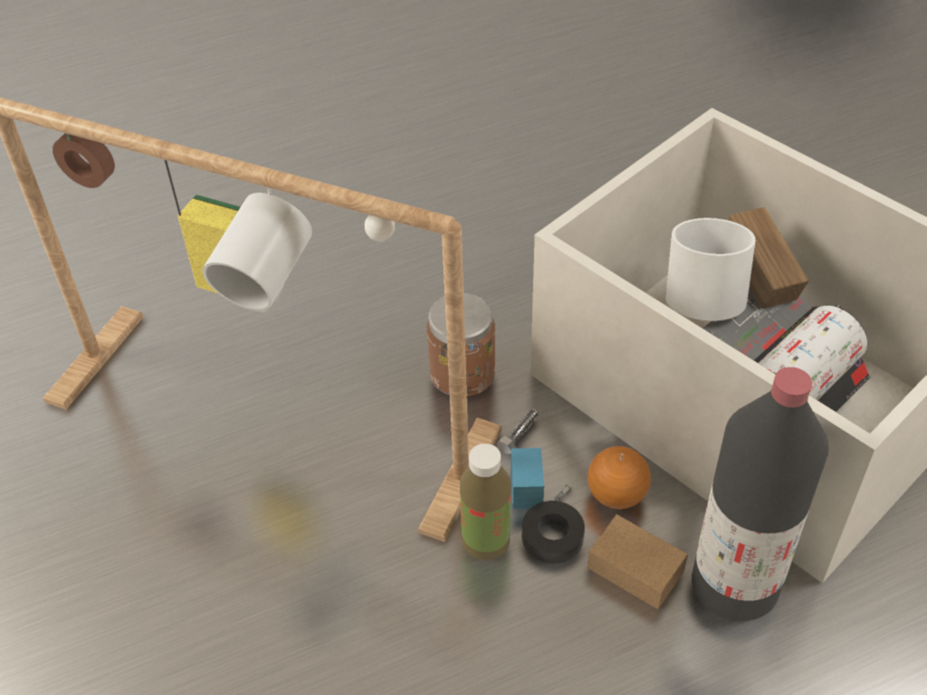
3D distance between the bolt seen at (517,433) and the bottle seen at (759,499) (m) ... 0.4
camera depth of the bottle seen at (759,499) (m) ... 1.0
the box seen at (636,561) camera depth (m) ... 1.2
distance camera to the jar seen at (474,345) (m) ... 1.3
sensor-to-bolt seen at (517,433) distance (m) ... 1.3
